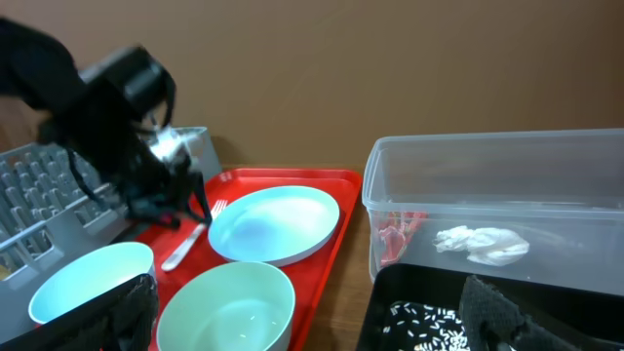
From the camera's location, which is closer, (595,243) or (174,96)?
(595,243)

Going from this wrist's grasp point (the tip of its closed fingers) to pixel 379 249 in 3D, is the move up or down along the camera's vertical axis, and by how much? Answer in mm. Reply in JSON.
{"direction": "down", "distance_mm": 42}

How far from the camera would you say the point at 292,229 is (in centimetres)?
44.8

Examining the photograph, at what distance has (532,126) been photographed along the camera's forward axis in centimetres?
50.1

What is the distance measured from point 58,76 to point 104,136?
0.210ft

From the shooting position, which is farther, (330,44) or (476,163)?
(330,44)

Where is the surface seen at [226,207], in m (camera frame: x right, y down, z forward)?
(-0.129, 0.051, 0.496)

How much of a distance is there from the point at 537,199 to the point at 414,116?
22.2 centimetres

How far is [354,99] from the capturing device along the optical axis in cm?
56.4

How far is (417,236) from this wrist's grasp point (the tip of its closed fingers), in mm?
237

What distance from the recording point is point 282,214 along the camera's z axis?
0.486 metres

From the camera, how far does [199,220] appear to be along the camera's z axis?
15.89 inches

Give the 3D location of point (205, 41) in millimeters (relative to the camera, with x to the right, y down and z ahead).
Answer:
(-196, -252, 595)

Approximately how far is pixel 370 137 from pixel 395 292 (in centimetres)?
33.6

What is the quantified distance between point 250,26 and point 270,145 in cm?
22.6

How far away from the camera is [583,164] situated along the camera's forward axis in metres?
0.379

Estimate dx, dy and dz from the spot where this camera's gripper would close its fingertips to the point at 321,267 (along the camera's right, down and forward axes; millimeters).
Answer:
(15, 75, 277)

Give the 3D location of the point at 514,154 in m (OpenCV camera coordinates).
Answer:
(0.259, -0.025, 0.396)

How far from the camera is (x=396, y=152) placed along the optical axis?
1.405 ft

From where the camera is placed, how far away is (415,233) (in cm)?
30.4

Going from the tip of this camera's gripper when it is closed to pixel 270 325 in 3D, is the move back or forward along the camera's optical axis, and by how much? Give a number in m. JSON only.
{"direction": "forward", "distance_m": 0.209}

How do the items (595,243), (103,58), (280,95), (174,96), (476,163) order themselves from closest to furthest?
(595,243), (174,96), (476,163), (280,95), (103,58)

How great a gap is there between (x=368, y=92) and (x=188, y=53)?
35.7 cm

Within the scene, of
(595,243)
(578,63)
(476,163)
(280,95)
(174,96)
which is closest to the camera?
(595,243)

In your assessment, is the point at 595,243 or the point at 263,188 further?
the point at 263,188

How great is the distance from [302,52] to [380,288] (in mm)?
418

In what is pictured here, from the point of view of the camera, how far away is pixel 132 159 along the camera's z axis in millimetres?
329
